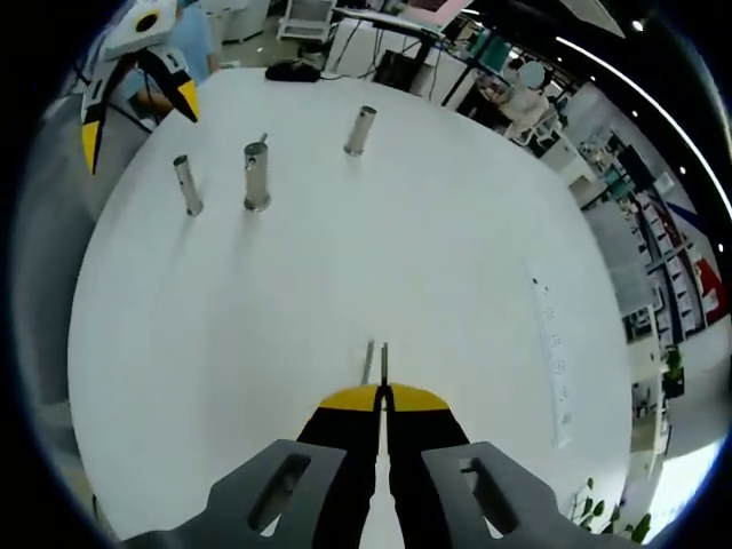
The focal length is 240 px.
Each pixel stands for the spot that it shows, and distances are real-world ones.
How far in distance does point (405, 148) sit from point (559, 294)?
0.35 meters

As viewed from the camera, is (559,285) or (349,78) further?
(349,78)

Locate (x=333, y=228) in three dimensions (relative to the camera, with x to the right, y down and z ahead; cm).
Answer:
(-4.2, -4.8, 22.2)

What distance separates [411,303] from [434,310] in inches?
0.98

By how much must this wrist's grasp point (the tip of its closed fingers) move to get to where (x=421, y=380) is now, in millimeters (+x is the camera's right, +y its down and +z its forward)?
(33, 25, 66)

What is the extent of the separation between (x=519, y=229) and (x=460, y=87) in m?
1.93

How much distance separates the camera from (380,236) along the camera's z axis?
0.779 ft

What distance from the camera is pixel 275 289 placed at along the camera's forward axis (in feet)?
0.59

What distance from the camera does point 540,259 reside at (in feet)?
1.13

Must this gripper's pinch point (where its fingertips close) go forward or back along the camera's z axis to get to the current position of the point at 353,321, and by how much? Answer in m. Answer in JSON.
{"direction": "forward", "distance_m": 0.067}

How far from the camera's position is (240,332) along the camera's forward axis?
0.16 metres

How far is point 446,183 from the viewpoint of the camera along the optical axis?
1.057 ft

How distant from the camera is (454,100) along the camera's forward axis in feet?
5.29

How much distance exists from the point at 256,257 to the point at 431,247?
6.93 inches

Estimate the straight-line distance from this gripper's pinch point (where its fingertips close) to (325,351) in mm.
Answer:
67

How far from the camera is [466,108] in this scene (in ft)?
5.70

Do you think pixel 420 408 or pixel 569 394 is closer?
pixel 420 408

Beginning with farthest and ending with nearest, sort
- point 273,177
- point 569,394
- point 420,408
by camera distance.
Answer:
point 569,394 > point 273,177 > point 420,408

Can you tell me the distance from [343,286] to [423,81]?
2.13 meters

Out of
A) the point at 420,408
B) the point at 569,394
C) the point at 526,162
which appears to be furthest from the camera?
the point at 526,162

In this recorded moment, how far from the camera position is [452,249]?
10.53 inches

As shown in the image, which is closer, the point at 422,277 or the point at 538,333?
the point at 422,277

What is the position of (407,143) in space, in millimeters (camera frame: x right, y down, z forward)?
(46, -212, 335)

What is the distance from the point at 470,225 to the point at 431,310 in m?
0.14

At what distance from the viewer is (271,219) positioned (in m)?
0.20

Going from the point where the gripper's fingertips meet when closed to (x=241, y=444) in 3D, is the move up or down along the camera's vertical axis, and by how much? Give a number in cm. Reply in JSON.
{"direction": "down", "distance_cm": 5.6}

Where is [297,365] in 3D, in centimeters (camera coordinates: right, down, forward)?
(-5.9, 6.4, 16.3)
